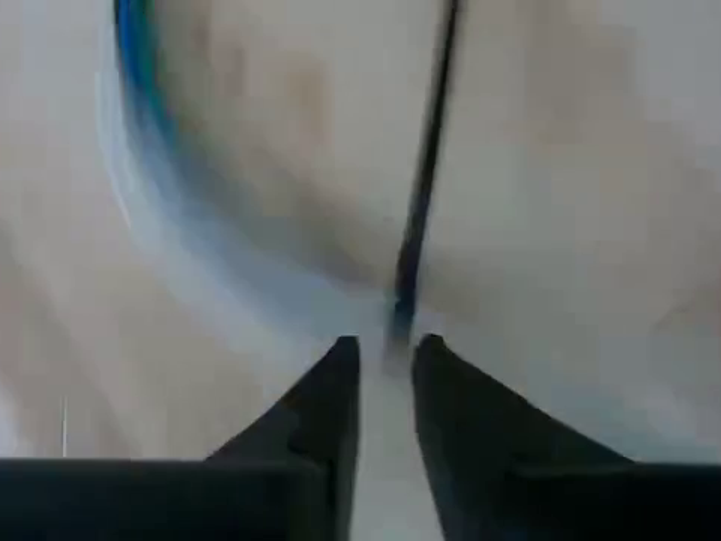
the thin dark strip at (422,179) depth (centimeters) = 13.8
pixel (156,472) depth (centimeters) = 3.4
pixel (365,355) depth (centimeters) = 13.5
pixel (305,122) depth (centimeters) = 14.2
